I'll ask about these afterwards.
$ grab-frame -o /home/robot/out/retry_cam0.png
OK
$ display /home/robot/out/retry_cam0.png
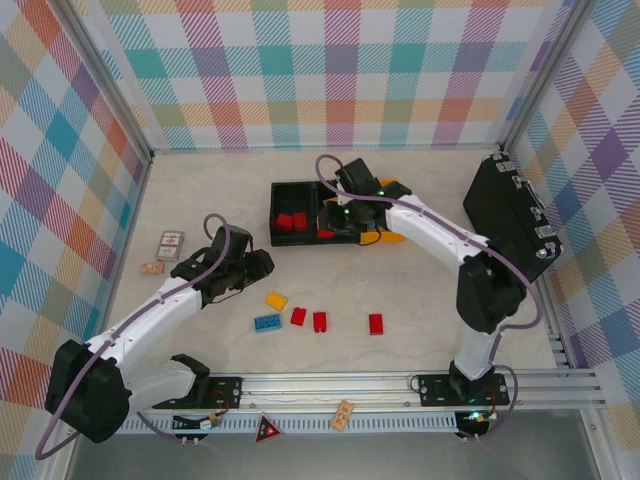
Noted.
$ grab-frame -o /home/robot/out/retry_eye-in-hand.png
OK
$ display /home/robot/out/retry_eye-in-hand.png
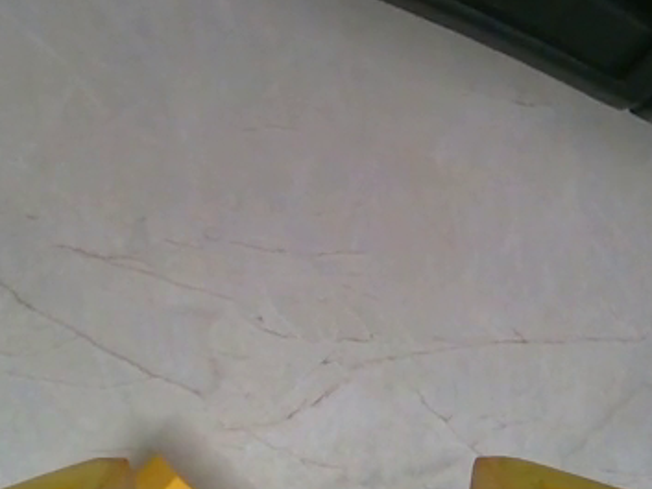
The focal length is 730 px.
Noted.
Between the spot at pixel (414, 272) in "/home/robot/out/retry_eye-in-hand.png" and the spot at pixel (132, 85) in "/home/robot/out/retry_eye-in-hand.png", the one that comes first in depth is the spot at pixel (132, 85) in "/home/robot/out/retry_eye-in-hand.png".
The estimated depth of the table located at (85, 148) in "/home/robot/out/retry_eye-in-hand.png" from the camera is eighteen centimetres.
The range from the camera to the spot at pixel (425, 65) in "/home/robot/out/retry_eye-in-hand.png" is twenty-three centimetres.
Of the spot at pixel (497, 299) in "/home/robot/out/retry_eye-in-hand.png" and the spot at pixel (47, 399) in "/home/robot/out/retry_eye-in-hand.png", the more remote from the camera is the spot at pixel (497, 299) in "/home/robot/out/retry_eye-in-hand.png".
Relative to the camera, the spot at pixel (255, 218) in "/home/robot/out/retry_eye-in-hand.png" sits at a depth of twenty centimetres.
